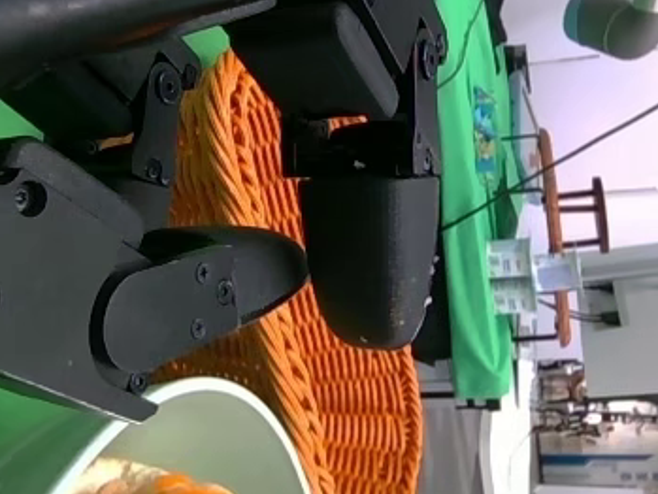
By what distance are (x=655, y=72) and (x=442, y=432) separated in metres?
1.322

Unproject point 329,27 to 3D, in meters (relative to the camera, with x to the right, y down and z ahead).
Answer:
(0.000, -0.039, 0.127)

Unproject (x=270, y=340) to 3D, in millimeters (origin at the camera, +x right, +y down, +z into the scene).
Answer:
(-20, 32, 264)

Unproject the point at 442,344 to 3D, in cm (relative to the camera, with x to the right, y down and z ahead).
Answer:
(15.0, 12.8, 99.8)

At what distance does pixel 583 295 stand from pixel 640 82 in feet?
2.555

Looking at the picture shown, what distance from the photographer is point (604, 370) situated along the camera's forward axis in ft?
4.226

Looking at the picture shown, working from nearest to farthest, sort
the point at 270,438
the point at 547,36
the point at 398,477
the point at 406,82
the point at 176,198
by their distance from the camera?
the point at 406,82 → the point at 270,438 → the point at 176,198 → the point at 398,477 → the point at 547,36

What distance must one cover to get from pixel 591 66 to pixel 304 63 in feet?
6.612

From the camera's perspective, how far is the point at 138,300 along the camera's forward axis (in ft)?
0.350

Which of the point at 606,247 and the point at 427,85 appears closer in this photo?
the point at 427,85

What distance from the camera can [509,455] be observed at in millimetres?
1292

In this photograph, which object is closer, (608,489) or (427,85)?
(427,85)

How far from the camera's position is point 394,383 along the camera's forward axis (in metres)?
0.469

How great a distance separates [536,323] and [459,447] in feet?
0.886

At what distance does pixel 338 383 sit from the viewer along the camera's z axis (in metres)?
0.464

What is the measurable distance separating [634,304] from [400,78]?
141.0cm

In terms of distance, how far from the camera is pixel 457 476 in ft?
3.753

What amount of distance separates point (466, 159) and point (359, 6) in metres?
0.791

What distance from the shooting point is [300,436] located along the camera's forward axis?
0.278m

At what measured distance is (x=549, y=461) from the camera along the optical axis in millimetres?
4912

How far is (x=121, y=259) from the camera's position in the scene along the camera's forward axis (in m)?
0.106

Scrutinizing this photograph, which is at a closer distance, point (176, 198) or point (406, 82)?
point (406, 82)

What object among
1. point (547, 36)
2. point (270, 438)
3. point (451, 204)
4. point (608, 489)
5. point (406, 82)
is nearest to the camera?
point (406, 82)
